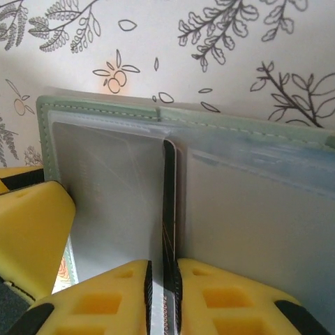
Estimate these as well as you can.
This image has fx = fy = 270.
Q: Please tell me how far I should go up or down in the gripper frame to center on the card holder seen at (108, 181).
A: 1.0 inches up.
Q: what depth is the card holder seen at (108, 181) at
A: About 4.0 inches.
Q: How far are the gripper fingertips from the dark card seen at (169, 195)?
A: About 1.1 inches.
